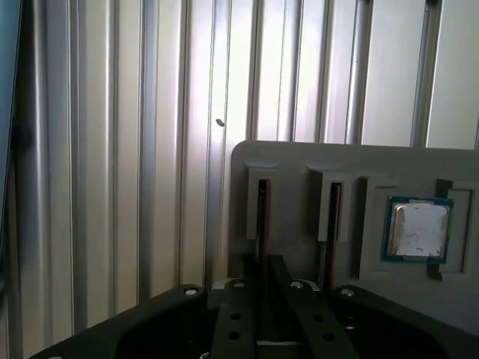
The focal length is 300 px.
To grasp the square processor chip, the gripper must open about 35 millimetres.
